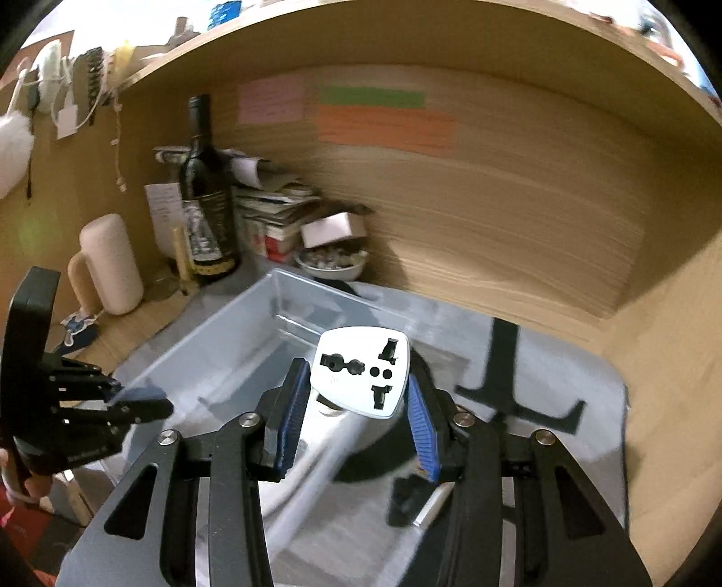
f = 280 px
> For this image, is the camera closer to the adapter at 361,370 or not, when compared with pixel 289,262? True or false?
True.
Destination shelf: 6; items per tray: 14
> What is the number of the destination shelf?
Shelf 6
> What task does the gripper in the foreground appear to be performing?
It is holding a white plug adapter above a clear plastic bin, apparently to place it in or take it out.
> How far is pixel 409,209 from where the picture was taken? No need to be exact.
15 inches from the camera.
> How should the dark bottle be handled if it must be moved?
Grip it firmly and keep it upright.
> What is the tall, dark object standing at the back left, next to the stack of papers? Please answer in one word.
Bottle
